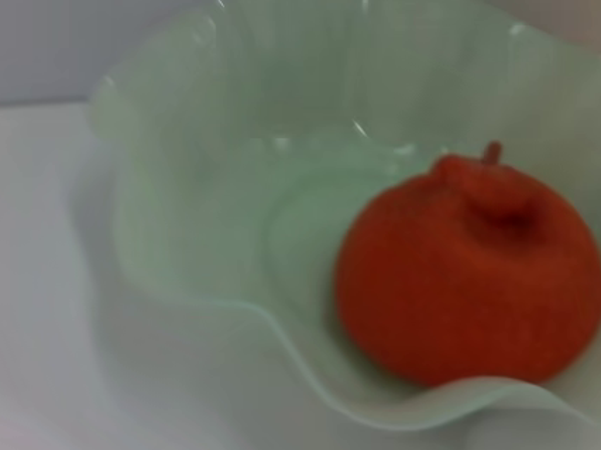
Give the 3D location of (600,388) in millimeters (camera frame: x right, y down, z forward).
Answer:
(91, 50, 265)

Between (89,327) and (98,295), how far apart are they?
14 mm

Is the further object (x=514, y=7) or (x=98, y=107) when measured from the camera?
(x=514, y=7)

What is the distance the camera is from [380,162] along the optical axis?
37.2 cm

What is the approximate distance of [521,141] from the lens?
1.178ft

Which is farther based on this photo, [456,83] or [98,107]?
[456,83]

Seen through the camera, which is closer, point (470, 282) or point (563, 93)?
point (470, 282)

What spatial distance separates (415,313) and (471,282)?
21mm

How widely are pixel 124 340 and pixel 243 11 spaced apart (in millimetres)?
138

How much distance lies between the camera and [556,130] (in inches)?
13.85

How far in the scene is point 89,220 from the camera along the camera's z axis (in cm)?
32.3

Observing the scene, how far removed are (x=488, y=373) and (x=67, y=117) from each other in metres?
0.202

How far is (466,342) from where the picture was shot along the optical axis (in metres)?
0.264

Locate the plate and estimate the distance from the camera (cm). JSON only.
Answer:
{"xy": [206, 79], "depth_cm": 33.3}

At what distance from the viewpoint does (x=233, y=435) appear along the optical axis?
27.2cm

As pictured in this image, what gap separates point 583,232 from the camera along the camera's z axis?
28.4 cm

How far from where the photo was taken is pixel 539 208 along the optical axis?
0.282m

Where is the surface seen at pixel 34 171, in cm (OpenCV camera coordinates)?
(-10.4, -2.1, 33.5)
